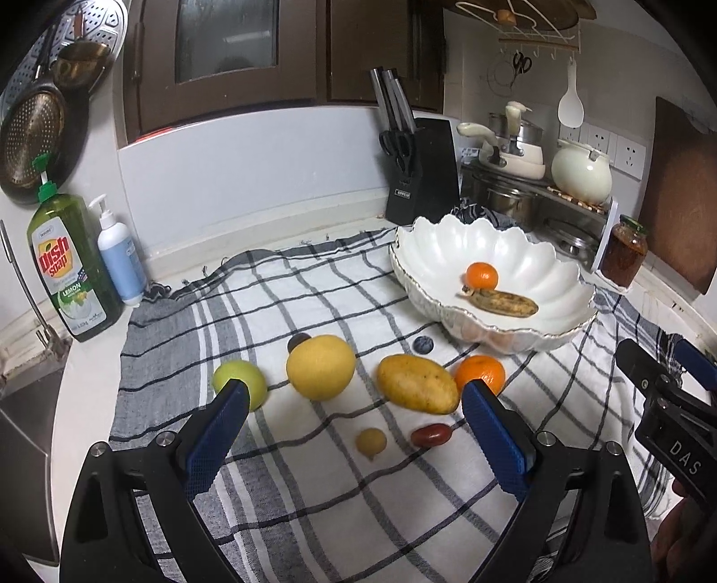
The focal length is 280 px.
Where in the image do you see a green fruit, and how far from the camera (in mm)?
[251, 374], 214 mm

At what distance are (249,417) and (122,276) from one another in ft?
1.05

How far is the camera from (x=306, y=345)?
0.23 metres

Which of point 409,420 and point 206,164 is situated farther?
point 206,164

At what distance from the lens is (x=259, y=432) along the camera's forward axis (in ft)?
0.69

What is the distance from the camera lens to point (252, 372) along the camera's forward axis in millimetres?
216

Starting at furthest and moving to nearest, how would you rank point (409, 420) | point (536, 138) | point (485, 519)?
1. point (536, 138)
2. point (409, 420)
3. point (485, 519)

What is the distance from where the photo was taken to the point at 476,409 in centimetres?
9.5

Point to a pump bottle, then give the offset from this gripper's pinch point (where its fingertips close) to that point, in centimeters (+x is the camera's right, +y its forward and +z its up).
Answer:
(120, 255), offset (-35.4, 16.8, 10.9)

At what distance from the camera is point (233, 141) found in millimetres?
372

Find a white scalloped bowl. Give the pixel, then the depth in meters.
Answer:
[417,251], 0.390 meters

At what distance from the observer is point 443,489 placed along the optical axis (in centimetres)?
16.9

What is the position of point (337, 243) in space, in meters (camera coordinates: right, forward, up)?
(-0.032, 0.473, 0.107)

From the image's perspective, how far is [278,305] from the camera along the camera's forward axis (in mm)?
348

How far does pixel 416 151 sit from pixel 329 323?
354 mm

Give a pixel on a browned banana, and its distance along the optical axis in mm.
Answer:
(502, 302), 303 mm

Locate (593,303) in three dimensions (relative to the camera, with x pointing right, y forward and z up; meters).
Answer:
(0.294, 0.248, 0.002)

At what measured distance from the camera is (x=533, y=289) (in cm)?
36.0

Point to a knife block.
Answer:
(421, 180)

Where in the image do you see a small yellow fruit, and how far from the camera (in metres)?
(370, 441), 0.191 metres

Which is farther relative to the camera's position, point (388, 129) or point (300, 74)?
point (388, 129)

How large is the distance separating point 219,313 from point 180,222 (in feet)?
0.68

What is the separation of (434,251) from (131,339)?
0.46 meters
